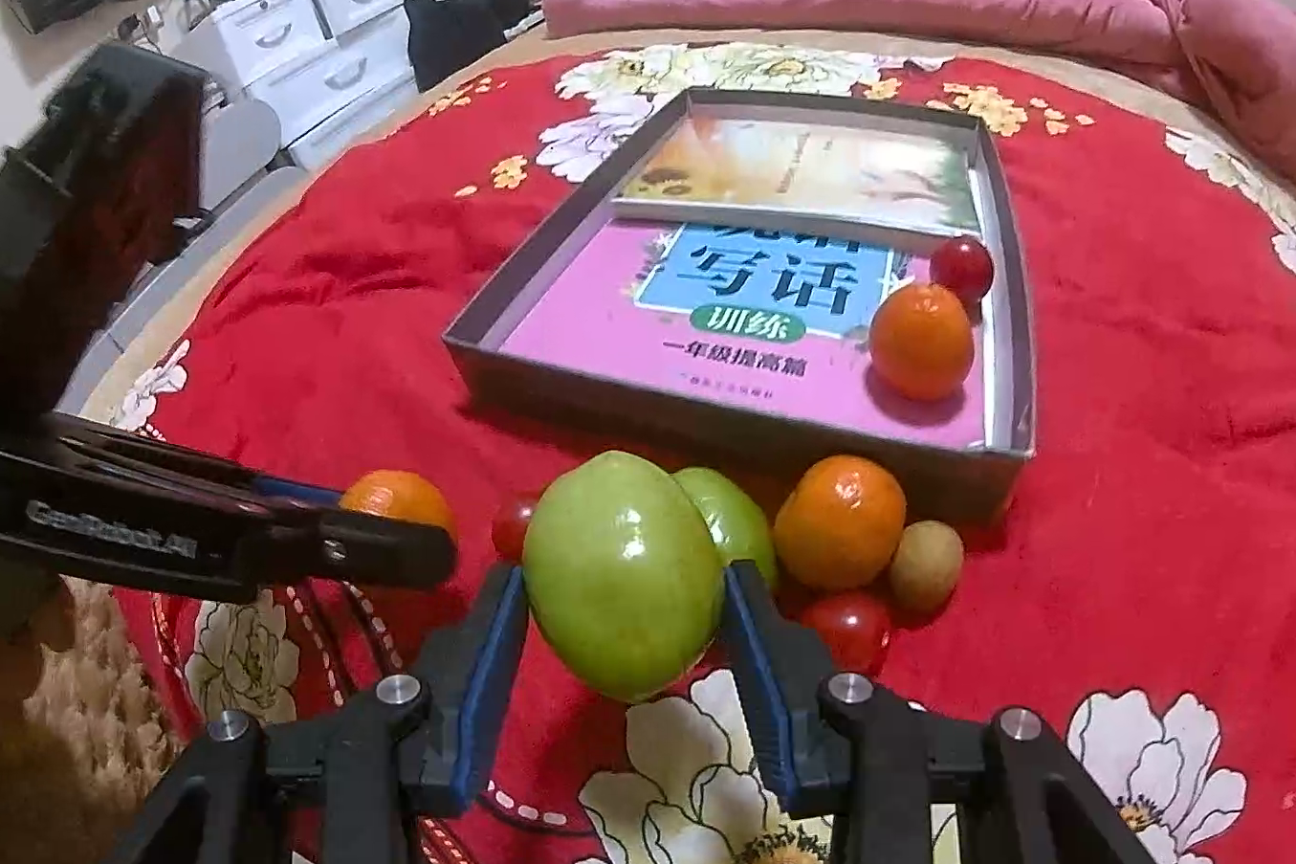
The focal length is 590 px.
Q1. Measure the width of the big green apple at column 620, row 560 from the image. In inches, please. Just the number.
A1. 1.5

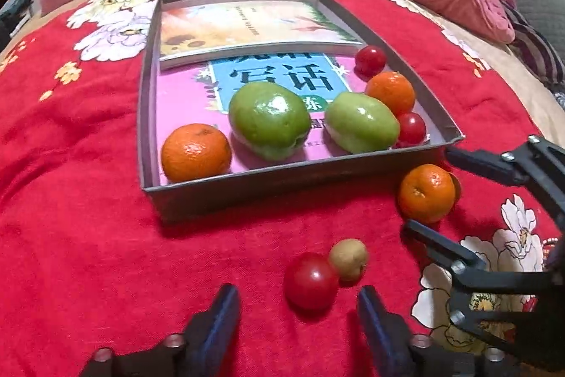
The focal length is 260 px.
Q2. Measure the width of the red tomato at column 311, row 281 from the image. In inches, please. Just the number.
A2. 1.1

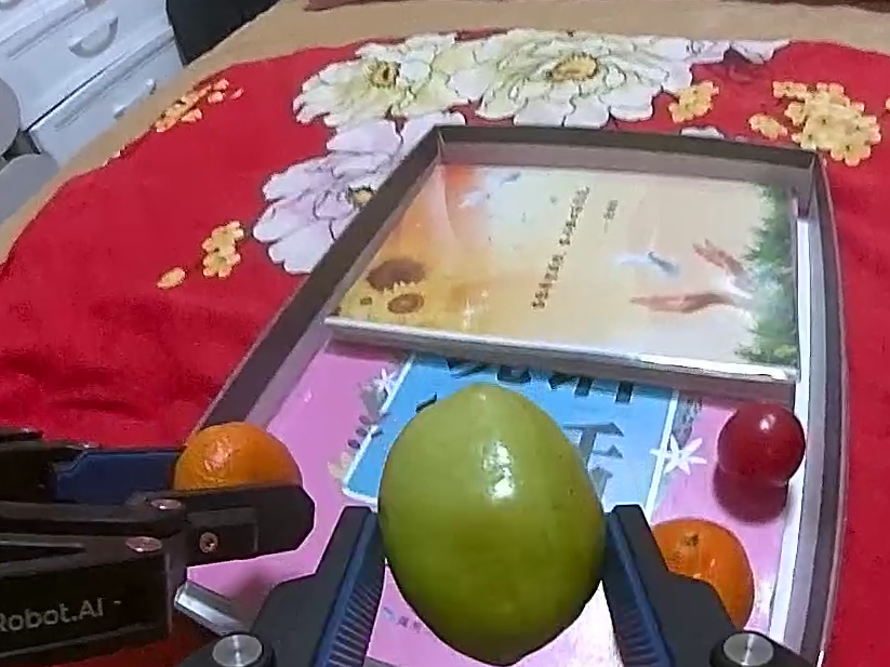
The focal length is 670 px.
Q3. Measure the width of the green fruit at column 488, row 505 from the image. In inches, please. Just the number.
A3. 1.5

